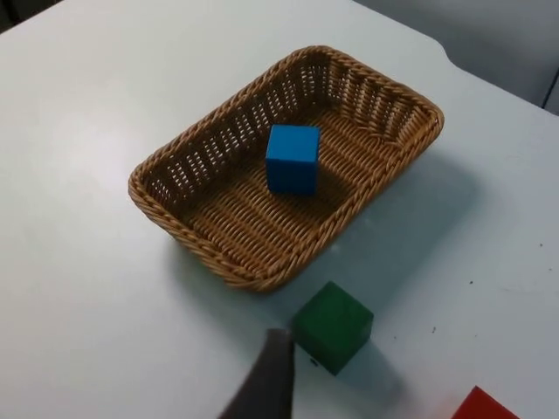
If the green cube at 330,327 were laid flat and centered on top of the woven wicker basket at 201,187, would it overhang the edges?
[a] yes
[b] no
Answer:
[b] no
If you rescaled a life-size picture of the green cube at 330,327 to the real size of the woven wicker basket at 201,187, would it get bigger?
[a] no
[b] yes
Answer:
[b] yes
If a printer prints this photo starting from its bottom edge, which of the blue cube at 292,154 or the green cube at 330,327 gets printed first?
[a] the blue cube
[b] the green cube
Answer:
[b] the green cube
